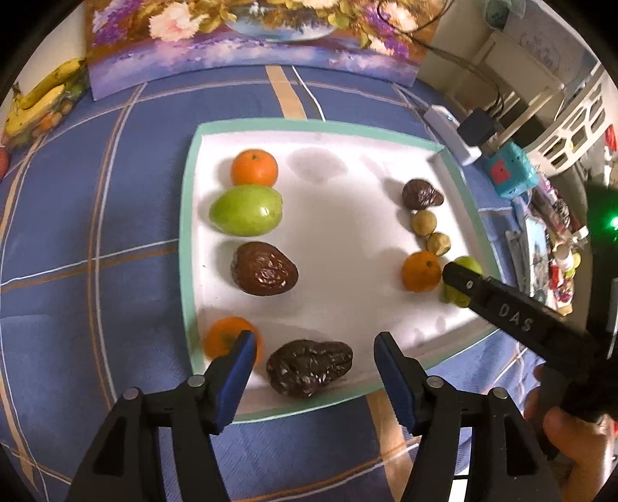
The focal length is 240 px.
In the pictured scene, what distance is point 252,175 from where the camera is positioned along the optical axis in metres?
0.159

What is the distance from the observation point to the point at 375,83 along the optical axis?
12.18 inches

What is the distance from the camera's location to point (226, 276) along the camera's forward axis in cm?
16.1

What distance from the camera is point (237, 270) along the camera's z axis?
139 mm

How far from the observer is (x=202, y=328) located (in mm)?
136

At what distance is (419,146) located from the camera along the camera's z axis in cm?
24.0

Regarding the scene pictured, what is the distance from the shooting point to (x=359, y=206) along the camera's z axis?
0.680 feet

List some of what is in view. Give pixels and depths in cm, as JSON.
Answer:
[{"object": "green fruit", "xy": [246, 209], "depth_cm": 14.5}, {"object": "dark wrinkled fruit", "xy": [309, 367], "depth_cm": 13.0}]

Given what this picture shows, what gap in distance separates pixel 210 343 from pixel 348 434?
122 millimetres

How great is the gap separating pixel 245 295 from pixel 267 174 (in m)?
0.090

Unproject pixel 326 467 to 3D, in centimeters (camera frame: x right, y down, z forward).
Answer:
(1.1, 15.0, 13.5)

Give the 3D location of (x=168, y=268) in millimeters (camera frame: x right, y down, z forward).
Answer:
(-106, -2, 152)

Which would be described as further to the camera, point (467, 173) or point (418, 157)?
point (467, 173)

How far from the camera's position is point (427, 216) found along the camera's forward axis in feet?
0.653

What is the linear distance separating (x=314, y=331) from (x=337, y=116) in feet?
0.789

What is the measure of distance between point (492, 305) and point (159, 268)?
0.709ft

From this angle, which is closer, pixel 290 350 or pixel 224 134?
pixel 290 350

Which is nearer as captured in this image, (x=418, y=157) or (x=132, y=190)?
(x=132, y=190)
